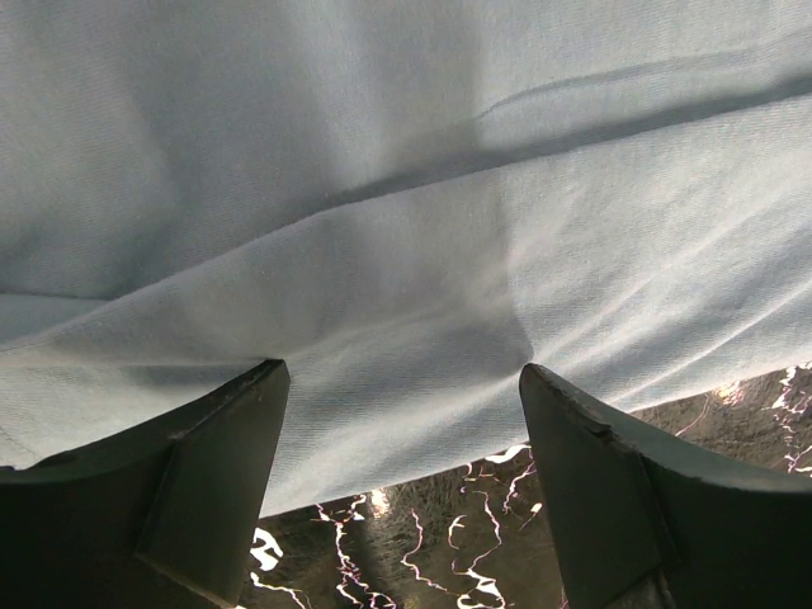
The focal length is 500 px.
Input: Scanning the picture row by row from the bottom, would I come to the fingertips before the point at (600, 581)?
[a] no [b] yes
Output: a
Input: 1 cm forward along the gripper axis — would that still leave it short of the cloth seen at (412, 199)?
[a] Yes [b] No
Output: a
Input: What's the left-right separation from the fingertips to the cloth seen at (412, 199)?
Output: Right by 0.3 cm
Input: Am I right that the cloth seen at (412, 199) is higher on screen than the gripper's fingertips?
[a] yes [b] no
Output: a
